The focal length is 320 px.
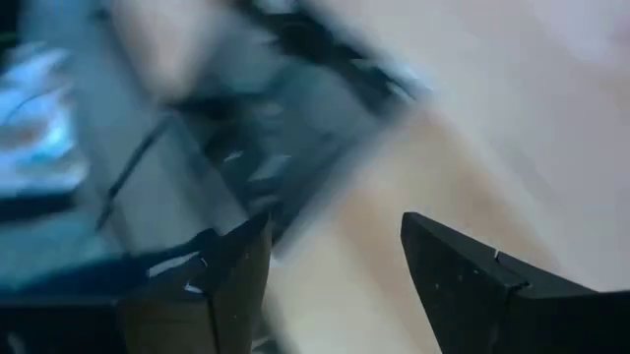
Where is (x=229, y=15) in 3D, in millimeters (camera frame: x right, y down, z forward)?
(-50, -97, 190)

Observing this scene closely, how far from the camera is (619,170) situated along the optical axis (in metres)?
0.100

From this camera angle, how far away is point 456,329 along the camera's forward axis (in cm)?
7.5

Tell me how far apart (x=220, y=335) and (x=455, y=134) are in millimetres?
108

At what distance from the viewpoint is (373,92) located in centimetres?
14.3

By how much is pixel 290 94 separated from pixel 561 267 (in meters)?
0.136

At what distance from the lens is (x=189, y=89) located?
21.1 cm

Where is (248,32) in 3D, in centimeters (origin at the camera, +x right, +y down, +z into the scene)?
(-3.8, -8.3, 18.3)

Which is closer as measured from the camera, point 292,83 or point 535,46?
point 535,46

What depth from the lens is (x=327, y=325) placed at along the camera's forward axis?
0.520ft

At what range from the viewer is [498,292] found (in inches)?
2.38

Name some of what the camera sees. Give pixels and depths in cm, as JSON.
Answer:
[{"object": "table", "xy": [335, 245], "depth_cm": 15.5}]

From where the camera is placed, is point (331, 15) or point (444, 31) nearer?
point (444, 31)

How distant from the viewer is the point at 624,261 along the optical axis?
10.0cm

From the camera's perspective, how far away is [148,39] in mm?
233

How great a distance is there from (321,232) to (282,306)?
0.163 feet

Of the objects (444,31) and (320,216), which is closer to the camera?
(444,31)

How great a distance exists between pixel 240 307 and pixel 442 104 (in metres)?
0.105
